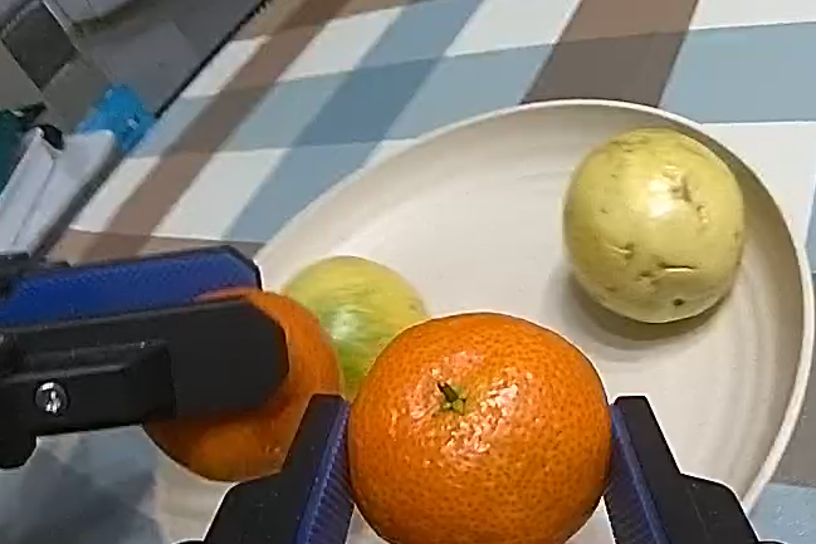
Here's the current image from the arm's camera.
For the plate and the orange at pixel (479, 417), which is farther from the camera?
It would be the plate.
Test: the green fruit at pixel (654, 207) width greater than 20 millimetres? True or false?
true
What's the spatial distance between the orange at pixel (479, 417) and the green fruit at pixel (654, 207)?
My estimate is 92 millimetres.
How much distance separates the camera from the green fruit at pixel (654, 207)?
Maybe 180 millimetres.
